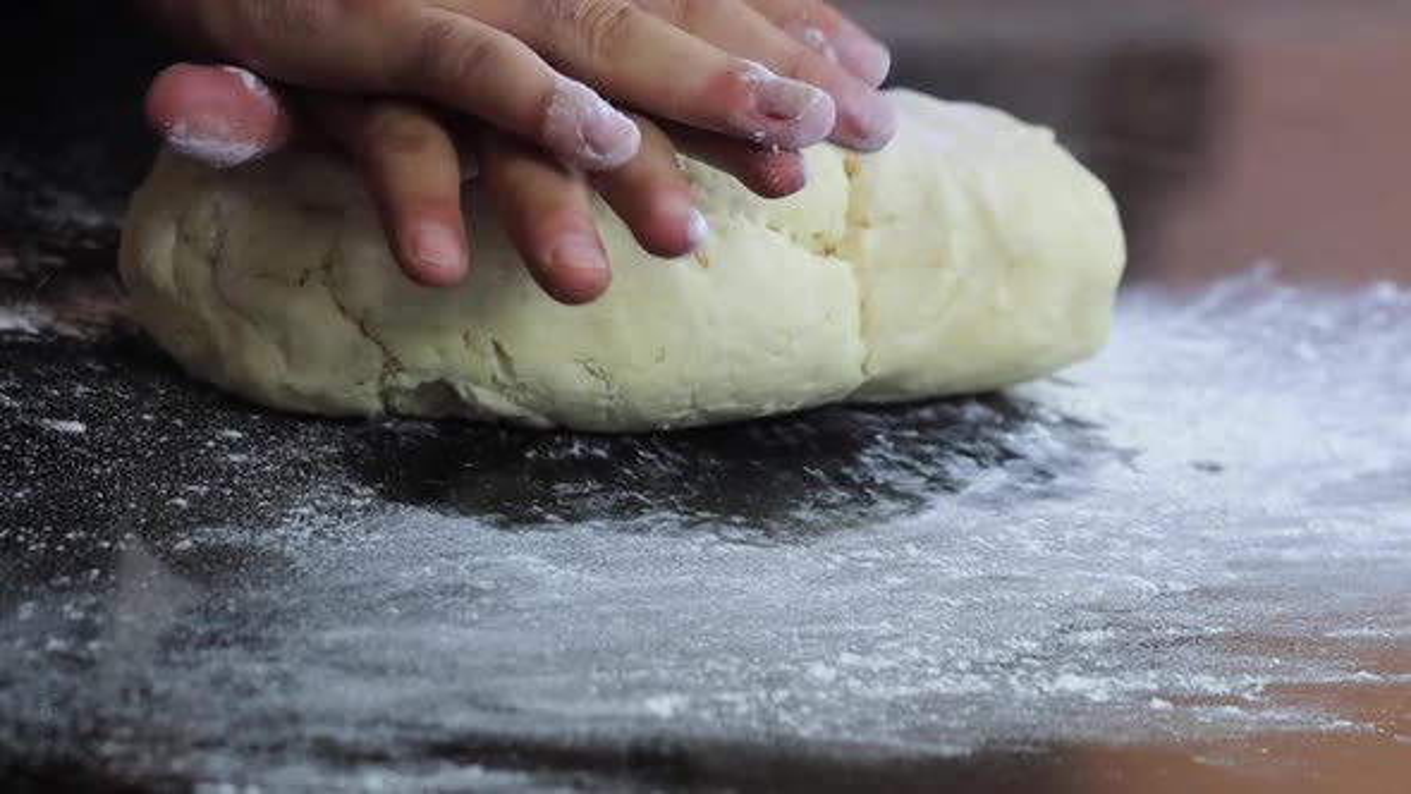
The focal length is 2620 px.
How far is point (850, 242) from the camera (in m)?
0.62
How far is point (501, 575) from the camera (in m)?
0.54
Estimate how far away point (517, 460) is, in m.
0.59
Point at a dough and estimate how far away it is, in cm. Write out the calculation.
Position in the image: (668, 328)
Edges: (137, 314), (1120, 271)
Size in the image = sqrt((1120 - 137)^2 + (314 - 271)^2) = 984 px
Real size ≈ 22.5 cm
Distance = focal length * real size / size in the image = 2620 * 22.5 / 984 = 59.9 cm
